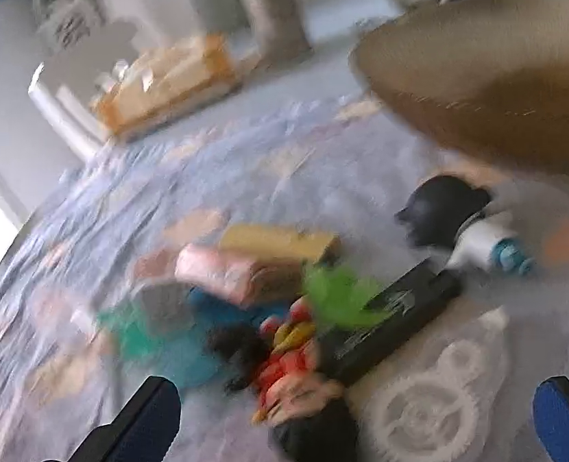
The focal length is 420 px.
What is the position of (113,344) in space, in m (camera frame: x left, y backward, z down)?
(0.111, -0.248, 0.069)

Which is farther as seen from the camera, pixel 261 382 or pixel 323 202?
pixel 323 202

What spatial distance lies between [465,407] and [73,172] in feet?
1.84

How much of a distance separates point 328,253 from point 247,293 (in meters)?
0.06

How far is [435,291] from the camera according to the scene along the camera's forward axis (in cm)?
17.7

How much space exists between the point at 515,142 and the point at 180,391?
0.20m

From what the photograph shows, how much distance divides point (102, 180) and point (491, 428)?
18.48 inches

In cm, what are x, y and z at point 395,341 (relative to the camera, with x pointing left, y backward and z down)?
(-4.7, -17.3, 4.8)

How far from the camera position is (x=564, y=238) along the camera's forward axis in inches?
7.12

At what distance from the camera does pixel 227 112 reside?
48.2cm

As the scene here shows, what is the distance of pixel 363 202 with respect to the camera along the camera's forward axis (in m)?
0.26

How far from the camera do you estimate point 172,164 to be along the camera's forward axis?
1.370 feet

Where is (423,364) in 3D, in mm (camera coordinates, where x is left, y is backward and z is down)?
(-58, -165, 56)

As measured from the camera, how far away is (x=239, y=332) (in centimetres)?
16.9

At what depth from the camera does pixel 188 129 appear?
486 millimetres

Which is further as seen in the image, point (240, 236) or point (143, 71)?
point (143, 71)

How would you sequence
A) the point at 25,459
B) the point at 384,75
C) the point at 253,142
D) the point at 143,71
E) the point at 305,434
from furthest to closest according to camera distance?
the point at 143,71
the point at 253,142
the point at 384,75
the point at 25,459
the point at 305,434

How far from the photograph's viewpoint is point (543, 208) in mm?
202

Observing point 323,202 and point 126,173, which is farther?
point 126,173

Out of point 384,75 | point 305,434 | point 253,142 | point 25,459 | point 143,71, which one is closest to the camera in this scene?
point 305,434

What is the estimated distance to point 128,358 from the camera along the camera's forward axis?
0.23 m

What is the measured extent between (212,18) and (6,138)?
2.082 ft

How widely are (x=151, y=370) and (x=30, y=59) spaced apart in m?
1.21
